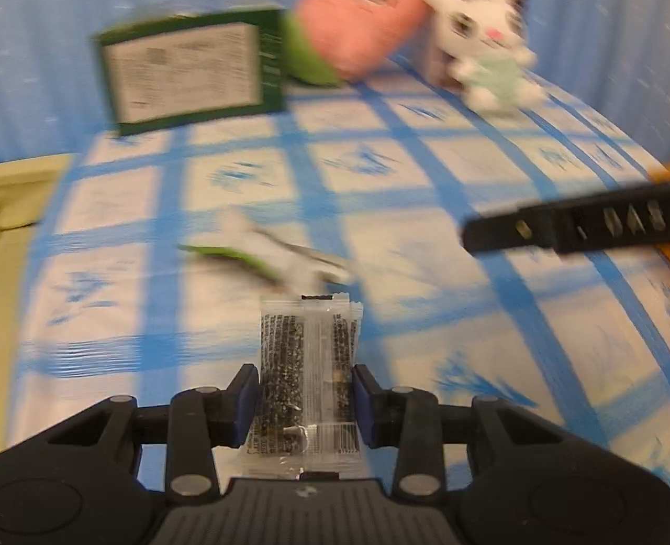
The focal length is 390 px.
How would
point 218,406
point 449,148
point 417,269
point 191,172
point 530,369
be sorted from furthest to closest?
point 449,148 > point 191,172 > point 417,269 > point 530,369 > point 218,406

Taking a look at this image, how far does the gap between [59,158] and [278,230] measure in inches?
29.49

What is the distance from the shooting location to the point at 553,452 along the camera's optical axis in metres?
0.064

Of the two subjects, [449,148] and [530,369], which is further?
[449,148]

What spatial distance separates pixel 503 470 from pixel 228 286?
0.210m

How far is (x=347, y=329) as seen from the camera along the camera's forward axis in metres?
0.161

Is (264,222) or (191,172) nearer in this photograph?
(264,222)

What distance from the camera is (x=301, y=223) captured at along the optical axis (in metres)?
0.288

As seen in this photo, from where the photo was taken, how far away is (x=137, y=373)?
0.197 m

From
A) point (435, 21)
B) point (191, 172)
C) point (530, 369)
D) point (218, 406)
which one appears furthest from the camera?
point (435, 21)

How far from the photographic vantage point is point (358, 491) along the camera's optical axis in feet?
0.193

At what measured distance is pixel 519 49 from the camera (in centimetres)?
40.3

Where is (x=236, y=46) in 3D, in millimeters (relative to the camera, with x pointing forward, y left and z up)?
(346, 97, 233)

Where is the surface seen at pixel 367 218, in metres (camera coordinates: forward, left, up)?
(0.297, -0.025, 0.041)

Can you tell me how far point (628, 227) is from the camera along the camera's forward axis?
0.348 ft

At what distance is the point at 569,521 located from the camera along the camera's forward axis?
45 millimetres

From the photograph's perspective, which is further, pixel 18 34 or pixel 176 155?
pixel 18 34

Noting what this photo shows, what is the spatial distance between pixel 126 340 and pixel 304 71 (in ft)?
1.314

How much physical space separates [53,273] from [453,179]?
346mm

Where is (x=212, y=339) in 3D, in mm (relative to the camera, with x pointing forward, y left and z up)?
(218, 71, -39)

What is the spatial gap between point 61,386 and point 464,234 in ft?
0.779

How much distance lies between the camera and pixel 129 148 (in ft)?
1.179

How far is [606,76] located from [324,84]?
27.29 inches
